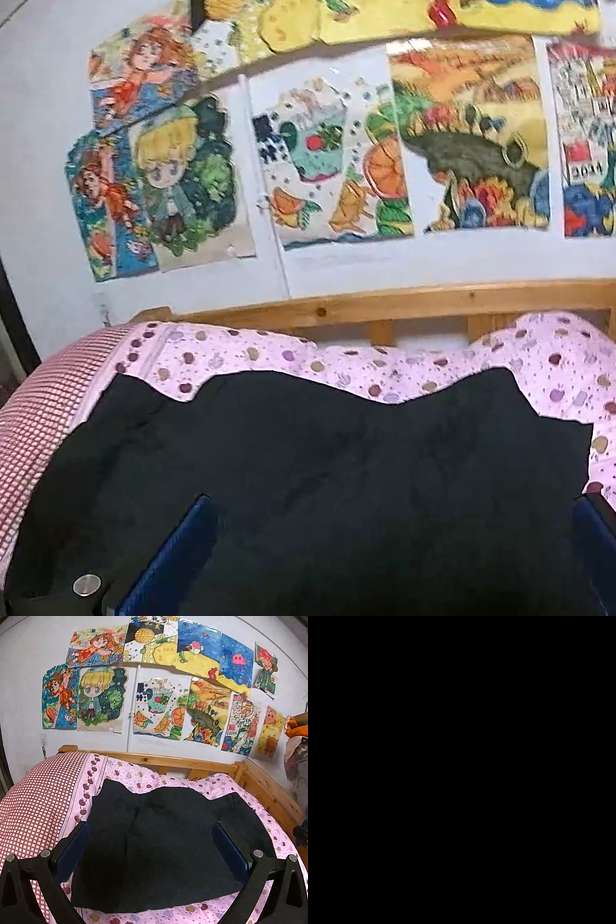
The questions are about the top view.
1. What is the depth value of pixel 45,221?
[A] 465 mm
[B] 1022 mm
[B]
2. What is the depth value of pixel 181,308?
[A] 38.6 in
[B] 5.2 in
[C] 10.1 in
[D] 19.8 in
[A]
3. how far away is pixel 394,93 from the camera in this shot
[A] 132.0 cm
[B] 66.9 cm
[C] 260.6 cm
[B]
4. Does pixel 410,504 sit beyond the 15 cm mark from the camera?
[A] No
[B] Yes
[B]
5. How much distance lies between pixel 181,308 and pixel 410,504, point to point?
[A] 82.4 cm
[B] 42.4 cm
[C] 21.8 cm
[A]
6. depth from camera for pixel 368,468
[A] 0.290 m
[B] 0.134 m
[A]
